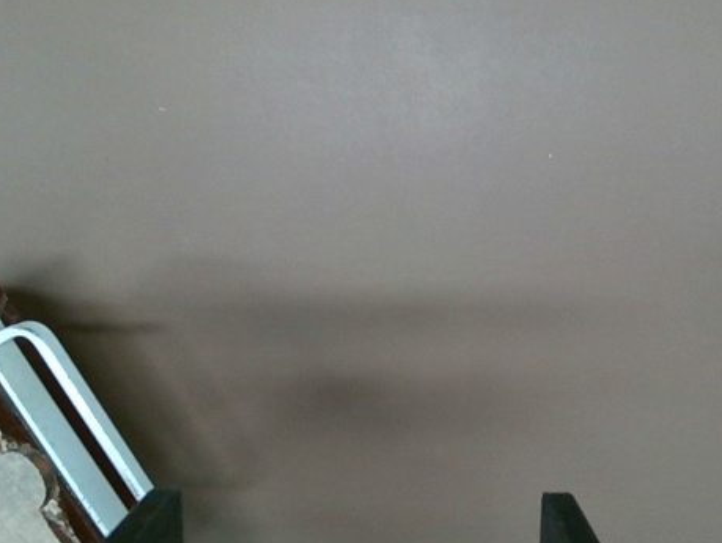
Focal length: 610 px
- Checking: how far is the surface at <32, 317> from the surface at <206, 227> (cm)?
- 18.9 cm
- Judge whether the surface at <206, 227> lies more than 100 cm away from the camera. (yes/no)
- No
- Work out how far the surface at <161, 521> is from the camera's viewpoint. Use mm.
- 136 mm
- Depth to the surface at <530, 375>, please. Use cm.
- 55.3 cm
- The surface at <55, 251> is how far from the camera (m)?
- 0.567 m
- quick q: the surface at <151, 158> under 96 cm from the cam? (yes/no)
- Yes
